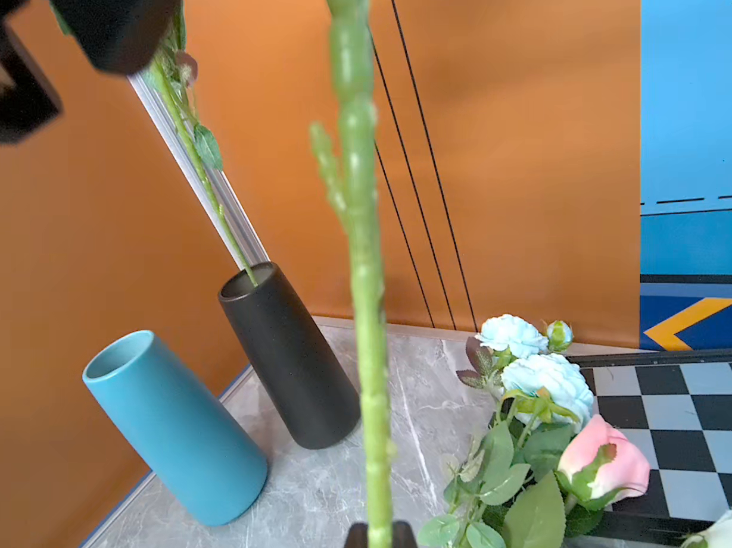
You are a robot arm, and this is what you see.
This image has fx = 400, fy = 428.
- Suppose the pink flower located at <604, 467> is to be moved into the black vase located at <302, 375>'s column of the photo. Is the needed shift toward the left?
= yes
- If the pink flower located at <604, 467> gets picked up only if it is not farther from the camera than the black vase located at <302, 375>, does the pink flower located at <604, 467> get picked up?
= yes
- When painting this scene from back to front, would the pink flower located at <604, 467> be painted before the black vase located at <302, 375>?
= no
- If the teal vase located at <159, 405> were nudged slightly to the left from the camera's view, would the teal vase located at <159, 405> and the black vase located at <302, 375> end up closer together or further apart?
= further apart
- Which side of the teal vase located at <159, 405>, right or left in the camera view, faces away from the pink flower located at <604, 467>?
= left
